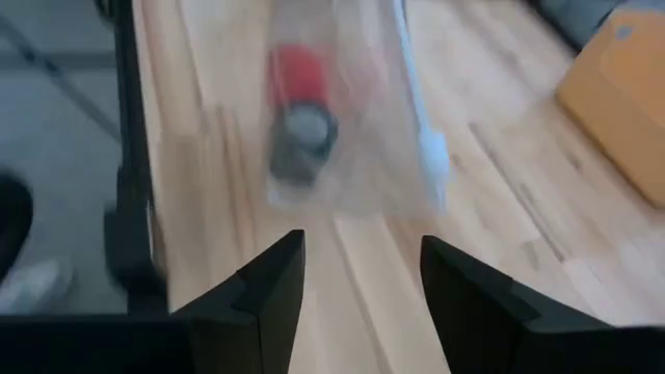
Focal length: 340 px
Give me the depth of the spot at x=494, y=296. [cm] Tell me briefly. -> The distance from the camera to the spot at x=494, y=296 is 6.7 cm.
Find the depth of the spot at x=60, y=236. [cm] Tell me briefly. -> Looking through the camera, the spot at x=60, y=236 is about 97.9 cm away.
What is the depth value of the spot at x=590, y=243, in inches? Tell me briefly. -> The distance from the camera to the spot at x=590, y=243 is 14.5 in.
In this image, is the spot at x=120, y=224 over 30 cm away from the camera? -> No.
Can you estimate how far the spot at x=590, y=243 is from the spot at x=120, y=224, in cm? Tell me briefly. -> Measured point to point, the spot at x=120, y=224 and the spot at x=590, y=243 are 44.8 cm apart.
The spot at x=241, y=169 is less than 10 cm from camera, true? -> No.
